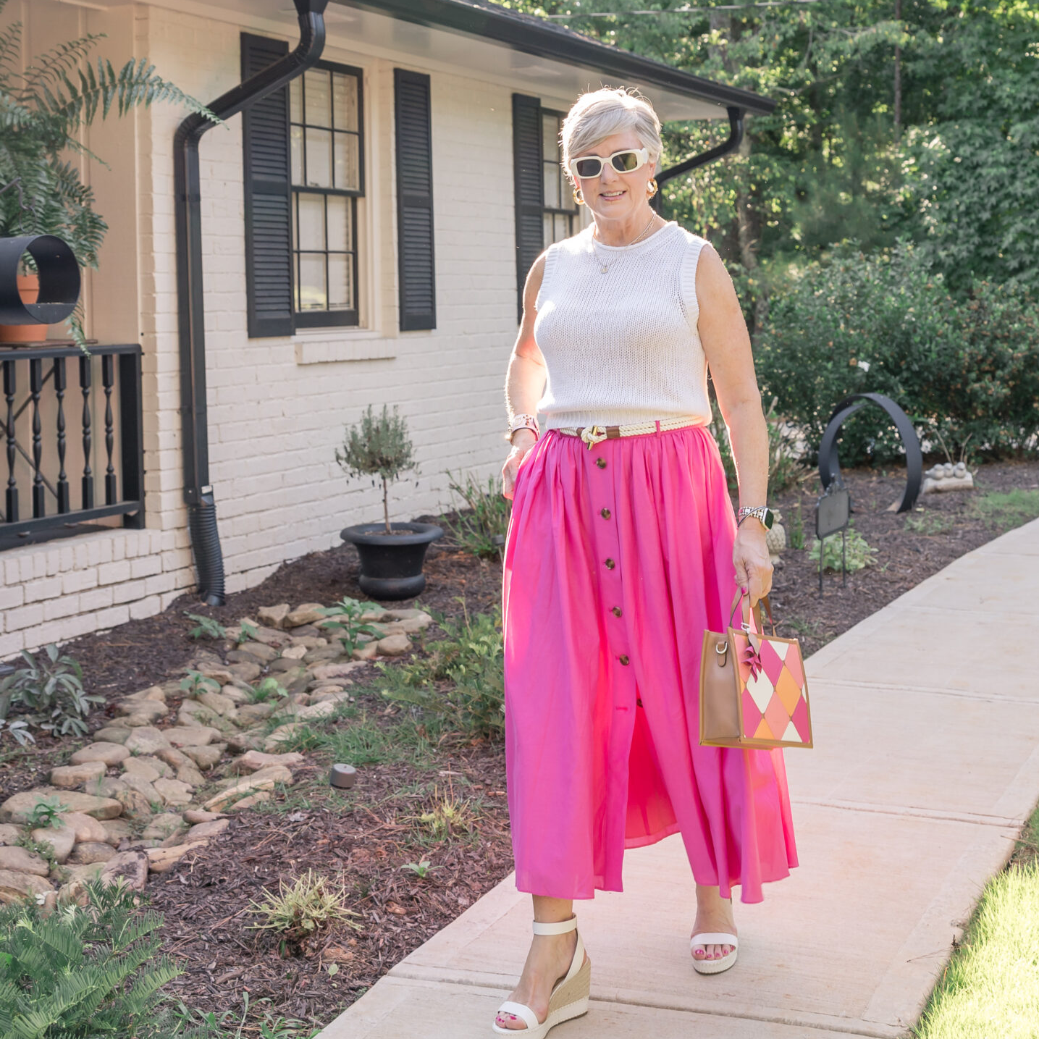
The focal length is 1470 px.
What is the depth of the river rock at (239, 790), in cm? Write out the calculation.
Edge pixels: (205, 808), (286, 770)
Real size: about 25.9 cm
Size in pixels = sqrt((286 - 205)^2 + (808 - 770)^2) = 89 px
Depth = focal length * real size / size in pixels = 1470 * 25.9 / 89 = 427.8 cm
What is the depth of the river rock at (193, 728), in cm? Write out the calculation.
Edge pixels: (162, 733), (221, 733)
Real size: about 19.4 cm
Size in pixels = 221 - 162 = 59 px
Depth = focal length * real size / size in pixels = 1470 * 19.4 / 59 = 483.4 cm
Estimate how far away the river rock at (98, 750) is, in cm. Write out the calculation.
Edge pixels: (71, 755), (130, 755)
Real size: about 18.4 cm
Size in pixels = 130 - 71 = 59 px
Depth = focal length * real size / size in pixels = 1470 * 18.4 / 59 = 458.4 cm
